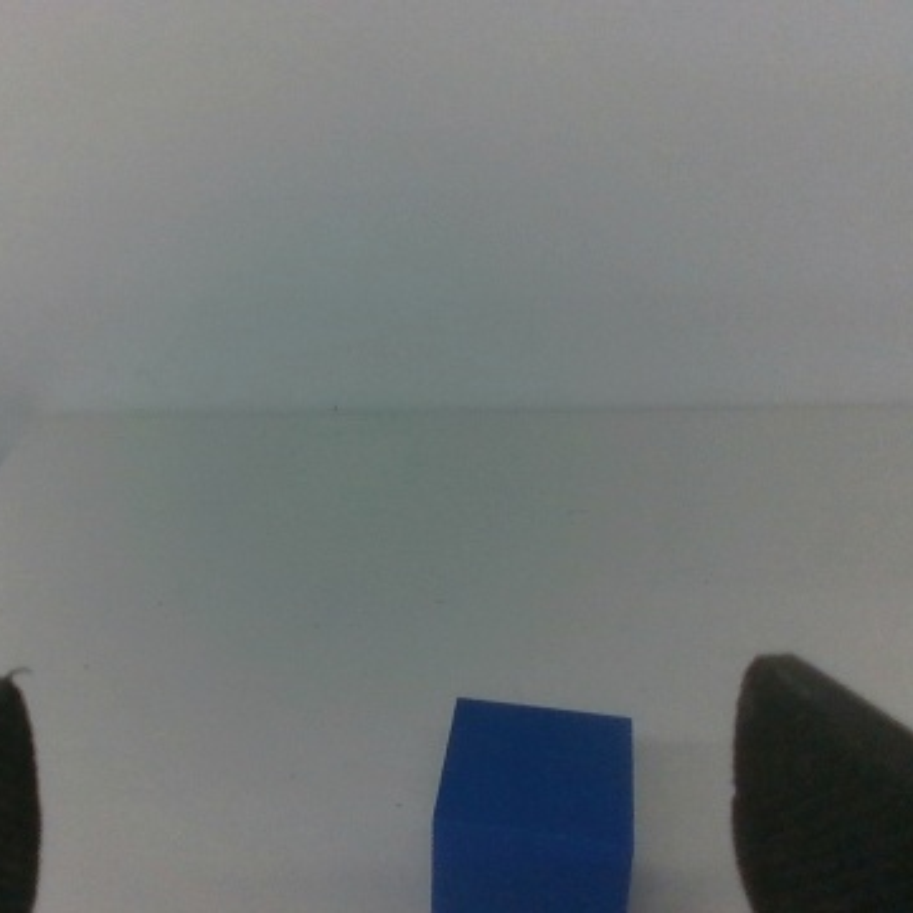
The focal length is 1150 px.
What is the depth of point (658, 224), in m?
0.586
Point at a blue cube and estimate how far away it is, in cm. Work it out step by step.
Location: (536, 789)
Edge pixels: (437, 804), (632, 810)
Apparent span = √((632 − 437)² + (810 − 804)²) = 195 px
True span ≈ 4.9 cm
Depth = focal length × true span / apparent span = 1150 × 4.9 / 195 = 28.9 cm
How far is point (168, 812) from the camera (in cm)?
36.9
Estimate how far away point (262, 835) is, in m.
0.359
